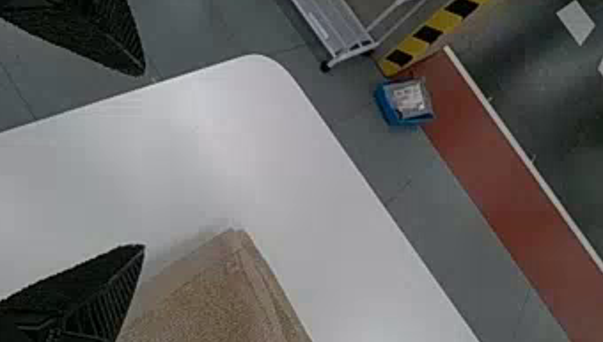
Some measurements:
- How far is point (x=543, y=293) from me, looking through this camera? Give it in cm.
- 205.6 cm or so.
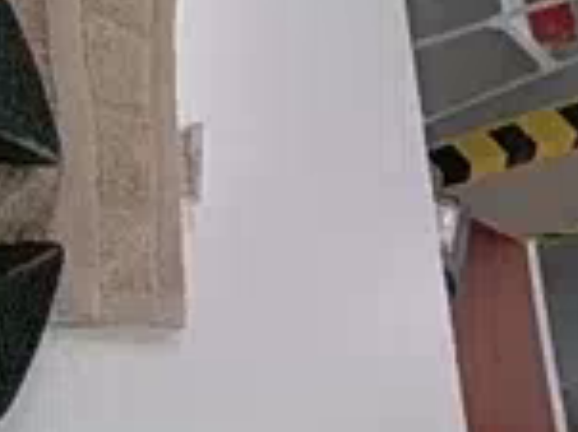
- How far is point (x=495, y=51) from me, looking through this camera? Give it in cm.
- 219.4 cm or so.
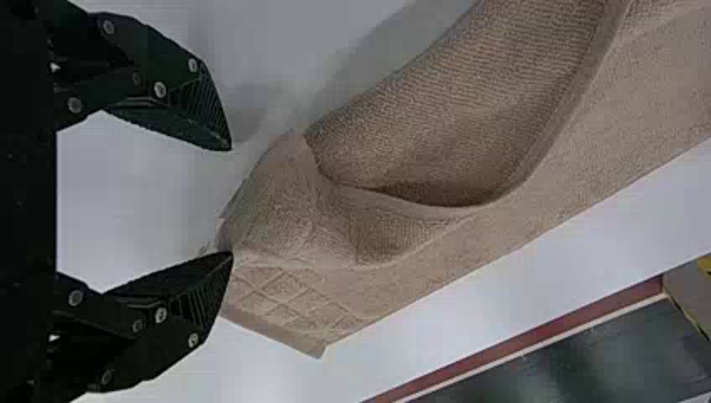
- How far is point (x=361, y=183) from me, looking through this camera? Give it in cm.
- 23.3 cm or so.
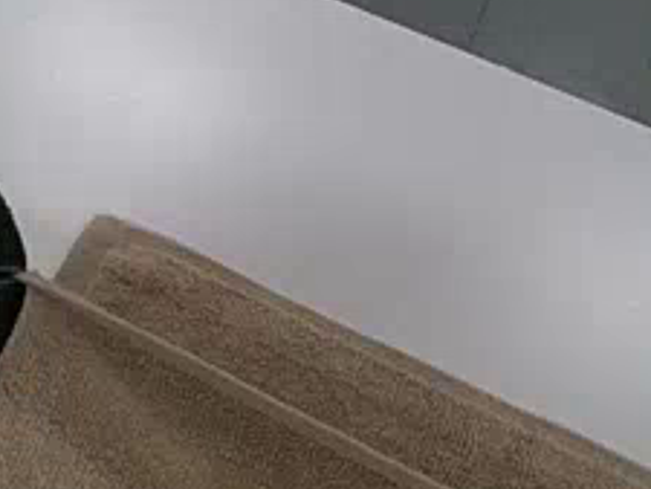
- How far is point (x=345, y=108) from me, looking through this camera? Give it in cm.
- 32.5 cm or so.
